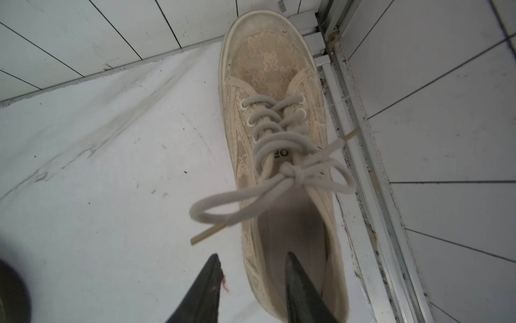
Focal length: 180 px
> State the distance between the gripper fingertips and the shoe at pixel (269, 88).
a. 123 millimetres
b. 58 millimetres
a
